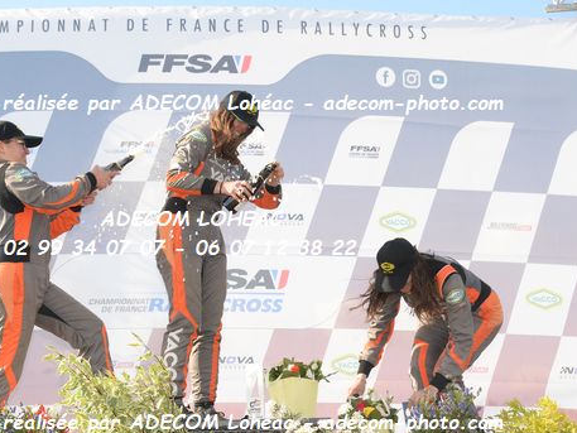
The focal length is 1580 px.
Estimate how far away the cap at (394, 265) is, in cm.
720.0
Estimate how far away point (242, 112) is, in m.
7.383
